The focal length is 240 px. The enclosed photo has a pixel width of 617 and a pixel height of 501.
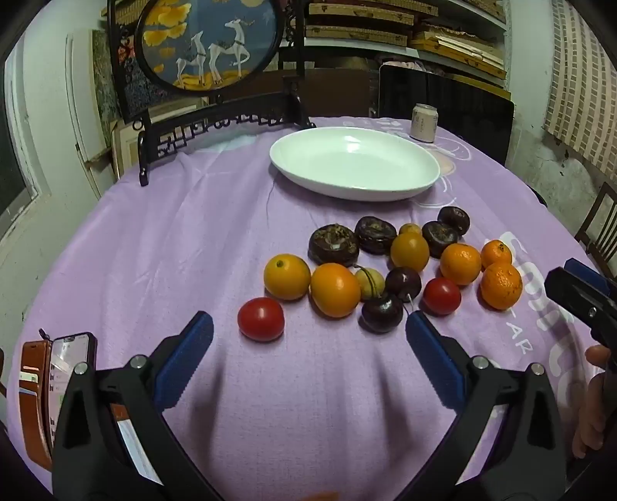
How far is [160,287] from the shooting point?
189mm

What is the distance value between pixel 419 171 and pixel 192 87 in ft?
1.475

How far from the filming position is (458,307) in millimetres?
170

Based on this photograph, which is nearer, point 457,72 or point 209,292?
point 209,292

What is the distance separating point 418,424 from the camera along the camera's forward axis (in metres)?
0.106

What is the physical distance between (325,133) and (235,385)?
0.422 m

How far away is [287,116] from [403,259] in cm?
47.3

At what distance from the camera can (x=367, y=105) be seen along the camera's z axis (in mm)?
1045

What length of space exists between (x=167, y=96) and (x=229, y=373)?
1406 mm

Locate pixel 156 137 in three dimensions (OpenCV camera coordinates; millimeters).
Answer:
(-315, -222, 380)

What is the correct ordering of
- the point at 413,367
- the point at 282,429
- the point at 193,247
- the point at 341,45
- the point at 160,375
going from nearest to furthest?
the point at 160,375 < the point at 282,429 < the point at 413,367 < the point at 193,247 < the point at 341,45

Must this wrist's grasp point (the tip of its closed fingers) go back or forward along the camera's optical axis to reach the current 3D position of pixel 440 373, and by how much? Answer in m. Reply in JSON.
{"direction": "back", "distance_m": 0.061}

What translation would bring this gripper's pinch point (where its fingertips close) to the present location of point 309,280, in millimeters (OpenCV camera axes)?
(1, -8, 43)

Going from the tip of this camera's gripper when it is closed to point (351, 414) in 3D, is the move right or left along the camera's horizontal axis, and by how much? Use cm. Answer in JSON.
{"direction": "right", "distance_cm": 2.7}

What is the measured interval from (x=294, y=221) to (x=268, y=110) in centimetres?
36.6

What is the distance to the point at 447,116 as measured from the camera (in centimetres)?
98.1

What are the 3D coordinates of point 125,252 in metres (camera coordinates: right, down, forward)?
(-0.220, 0.010, 0.222)

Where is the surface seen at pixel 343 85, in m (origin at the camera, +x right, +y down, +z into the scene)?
(0.173, -0.791, 0.979)

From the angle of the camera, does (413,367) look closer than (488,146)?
Yes

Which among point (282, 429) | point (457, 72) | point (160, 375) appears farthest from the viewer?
point (457, 72)

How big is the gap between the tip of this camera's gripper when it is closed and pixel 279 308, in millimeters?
31

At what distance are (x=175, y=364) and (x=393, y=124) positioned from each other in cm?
70.0

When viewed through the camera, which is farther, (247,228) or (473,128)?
(473,128)

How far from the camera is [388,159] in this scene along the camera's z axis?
374mm

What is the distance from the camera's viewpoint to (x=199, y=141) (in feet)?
1.521

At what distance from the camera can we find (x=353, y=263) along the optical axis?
20.6 cm

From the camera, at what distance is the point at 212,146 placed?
473 millimetres
